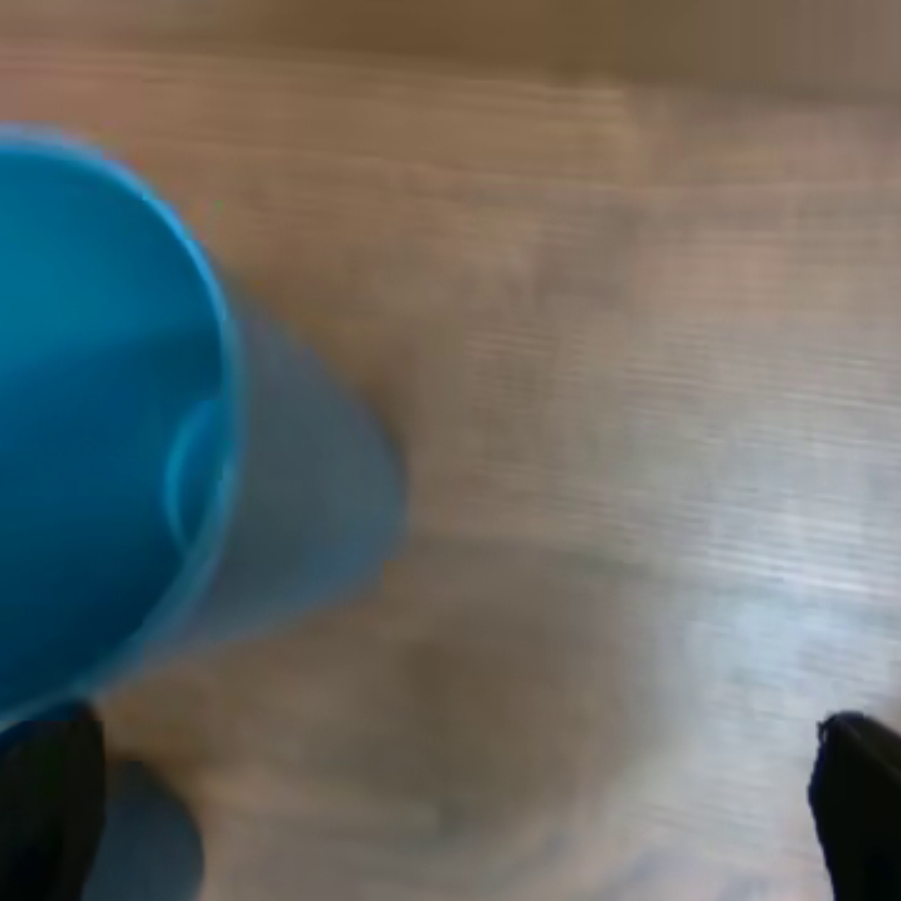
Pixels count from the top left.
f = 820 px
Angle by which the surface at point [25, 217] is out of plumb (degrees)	1
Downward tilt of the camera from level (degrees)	79
